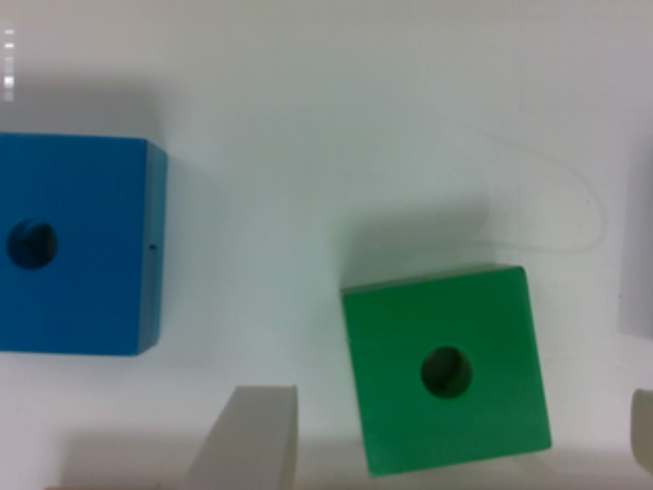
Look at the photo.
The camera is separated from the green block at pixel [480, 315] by 20.0 cm.
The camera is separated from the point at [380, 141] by 22.8 cm.
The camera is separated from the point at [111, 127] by 22.7 cm.
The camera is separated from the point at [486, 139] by 22.9 cm.
